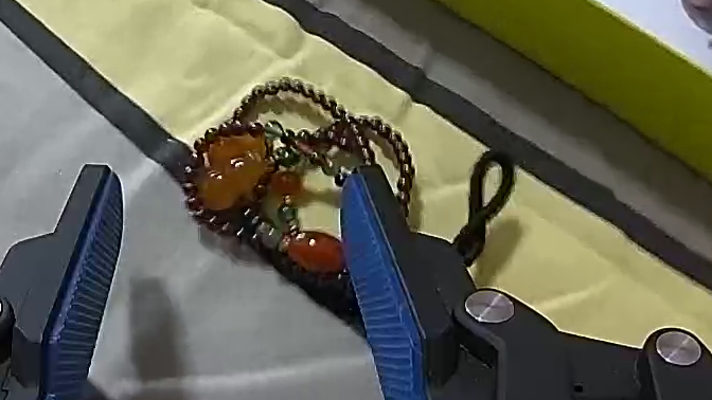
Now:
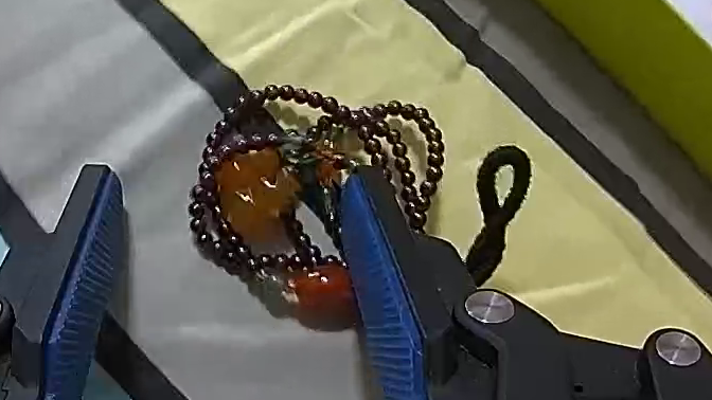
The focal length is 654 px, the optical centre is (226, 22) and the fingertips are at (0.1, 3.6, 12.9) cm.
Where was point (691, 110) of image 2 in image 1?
[662, 108]
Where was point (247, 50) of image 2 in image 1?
[197, 124]
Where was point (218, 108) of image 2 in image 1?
[175, 178]
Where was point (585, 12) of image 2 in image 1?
[527, 30]
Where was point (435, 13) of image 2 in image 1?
[378, 60]
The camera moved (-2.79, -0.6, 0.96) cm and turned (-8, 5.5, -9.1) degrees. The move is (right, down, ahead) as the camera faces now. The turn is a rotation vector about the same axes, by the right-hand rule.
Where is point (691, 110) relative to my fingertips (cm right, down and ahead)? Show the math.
In image 1: (662, 108)
Lens distortion: too large to triangulate
Depth ≈ 12.4 cm
Right of the camera ≈ 10.9 cm
Down from the camera ≈ 2.1 cm
From the fingertips = (right, down, depth) - fingertips = (10.9, 2.1, 12.4) - (0.1, 3.6, 12.9) = (10.8, -1.5, -0.5) cm
Would the fingertips close on that exact spot? no
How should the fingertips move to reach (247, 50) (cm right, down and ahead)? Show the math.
In image 1: (197, 124)
Lens distortion: small
With the camera's turn undone = (197, 124) rotated by (8, -5.5, 9.1) degrees = (126, 22)
Disparity in x = 126 - 247 = -121 px
Pixels from centre = 126 - 226 = -100 px
Depth = (focal length · move right - pixels from centre · move ahead) / disparity = (654 · (-2.79) - (-100) · 0.96) / (-121) = (-1824.66 - (-96)) / (-121) = -1728.66 / (-121) = 14.3 cm
Right of the camera = (x - centre x) · depth / focal length = (247 - 226) · 14.3 / 654 = 0.5 cm
Down from the camera = (y - centre y) · depth / focal length = (50 - 22) · 14.3 / 654 = 0.6 cm
From the fingertips = (right, down, depth) - fingertips = (0.5, 0.6, 14.3) - (0.1, 3.6, 12.9) = (0.4, -3.0, 1.4) cm
Would the fingertips close on that exact spot? no
